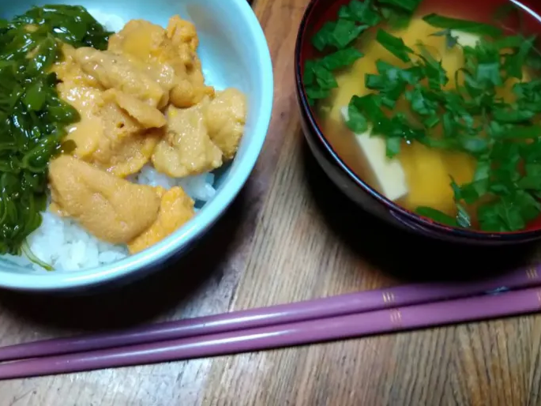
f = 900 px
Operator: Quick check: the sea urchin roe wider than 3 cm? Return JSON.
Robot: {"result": true}
